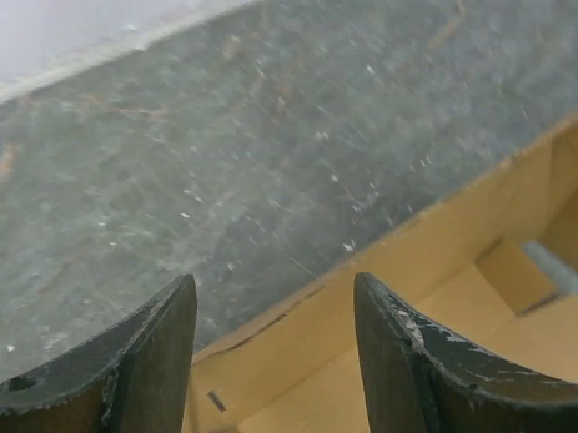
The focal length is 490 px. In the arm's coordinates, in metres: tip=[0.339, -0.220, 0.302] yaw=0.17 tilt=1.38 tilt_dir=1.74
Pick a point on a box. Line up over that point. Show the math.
Box: pixel (277, 384)
Going straight down, the gripper lands at: (273, 410)
Error right in the image ≈ 0.004 m
Error up in the image ≈ 0.013 m
Image right, in the arm's axes = (cos(yaw), sin(yaw)) = (cos(0.17), sin(0.17)) = (0.986, 0.169)
Image up, in the arm's axes = (-sin(yaw), cos(yaw)) = (-0.169, 0.986)
Move = error right × image right + error up × image up = 0.004 × (0.986, 0.169) + 0.013 × (-0.169, 0.986) = (0.002, 0.013) m
New position = tip + move = (0.339, -0.220) + (0.002, 0.013) = (0.341, -0.207) m
Distance to move = √(0.002² + 0.013²) = 0.013 m
Already lined up (within 0.02 m)? 0.013 < 0.02, so yes
